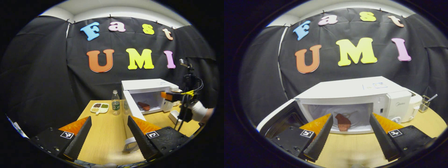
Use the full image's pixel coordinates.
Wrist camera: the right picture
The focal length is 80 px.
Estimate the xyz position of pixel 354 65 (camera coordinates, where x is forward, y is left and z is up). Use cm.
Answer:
(64.6, -16.7, 18.9)

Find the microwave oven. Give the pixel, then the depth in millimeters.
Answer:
[361, 93], 223 millimeters

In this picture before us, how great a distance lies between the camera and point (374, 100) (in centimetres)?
19.8

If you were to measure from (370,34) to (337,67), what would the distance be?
1.768 feet

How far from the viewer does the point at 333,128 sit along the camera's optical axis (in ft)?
0.991

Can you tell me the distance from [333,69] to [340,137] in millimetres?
610

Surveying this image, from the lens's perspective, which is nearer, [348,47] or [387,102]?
[387,102]

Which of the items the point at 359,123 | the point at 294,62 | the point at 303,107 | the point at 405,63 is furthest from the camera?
the point at 294,62

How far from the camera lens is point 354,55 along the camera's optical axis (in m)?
0.635

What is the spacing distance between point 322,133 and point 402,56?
86.0 cm

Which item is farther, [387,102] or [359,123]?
[359,123]

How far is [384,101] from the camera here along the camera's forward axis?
0.626ft

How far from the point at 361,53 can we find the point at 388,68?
1.002 ft

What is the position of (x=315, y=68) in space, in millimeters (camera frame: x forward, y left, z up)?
(717, 214, 175)

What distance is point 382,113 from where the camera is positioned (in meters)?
0.206

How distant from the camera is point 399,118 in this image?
6.21 inches

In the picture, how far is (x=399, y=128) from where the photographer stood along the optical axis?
5.5 centimetres

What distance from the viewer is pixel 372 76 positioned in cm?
62.3
